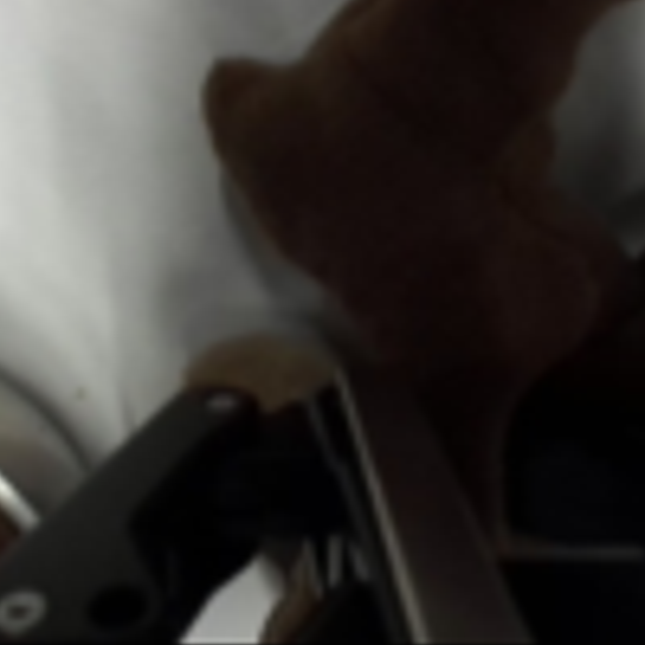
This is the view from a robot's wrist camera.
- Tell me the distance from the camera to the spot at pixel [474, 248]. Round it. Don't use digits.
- Thirteen centimetres.
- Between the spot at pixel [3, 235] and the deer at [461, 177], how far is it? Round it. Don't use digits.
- Eleven centimetres.
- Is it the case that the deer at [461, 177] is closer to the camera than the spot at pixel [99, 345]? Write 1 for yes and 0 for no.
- 1
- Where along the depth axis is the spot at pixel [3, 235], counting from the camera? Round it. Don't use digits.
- Seventeen centimetres.
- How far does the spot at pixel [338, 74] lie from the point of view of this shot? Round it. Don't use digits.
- Thirteen centimetres.
